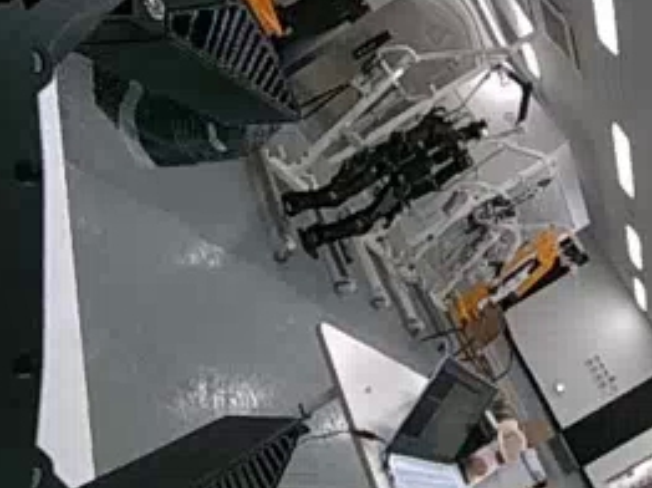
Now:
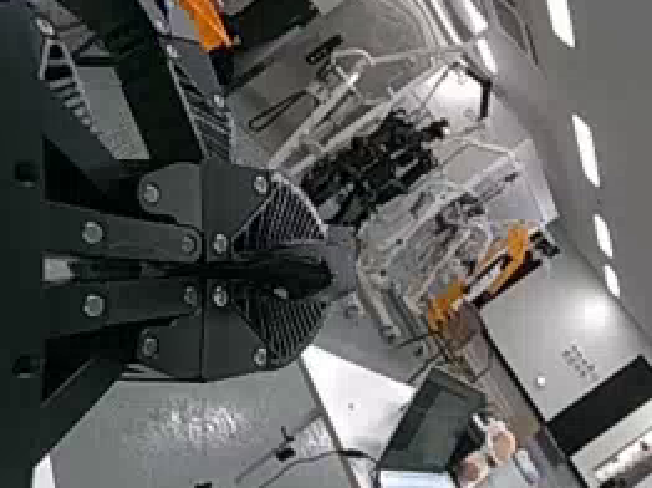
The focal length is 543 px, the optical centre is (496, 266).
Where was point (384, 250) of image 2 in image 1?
[414, 244]
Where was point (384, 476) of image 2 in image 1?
[393, 460]
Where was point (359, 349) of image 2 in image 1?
[382, 338]
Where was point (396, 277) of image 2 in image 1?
[424, 272]
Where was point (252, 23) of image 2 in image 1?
[304, 14]
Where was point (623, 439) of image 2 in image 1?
[639, 454]
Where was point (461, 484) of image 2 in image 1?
[468, 477]
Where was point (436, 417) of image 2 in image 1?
[449, 408]
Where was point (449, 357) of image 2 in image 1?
[470, 355]
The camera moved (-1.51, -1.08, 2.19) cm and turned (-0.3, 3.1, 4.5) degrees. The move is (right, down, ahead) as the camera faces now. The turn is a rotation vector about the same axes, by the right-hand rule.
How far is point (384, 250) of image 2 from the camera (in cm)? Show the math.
Same point in image 1: (414, 244)
Lens distortion: small
Without the rotation = (414, 244) rotated by (0.3, -3.1, -4.5) degrees = (382, 249)
Disparity in x = 382 - 384 = -2 px, too small to triangulate
Estimated depth ≈ 519.1 cm
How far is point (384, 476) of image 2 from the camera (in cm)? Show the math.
Same point in image 1: (393, 460)
Lens distortion: small
Without the rotation = (393, 460) rotated by (0.3, -3.1, -4.5) degrees = (378, 468)
Disparity in y = 468 - 476 = -8 px, too small to triangulate
Estimated depth ≈ 104.3 cm
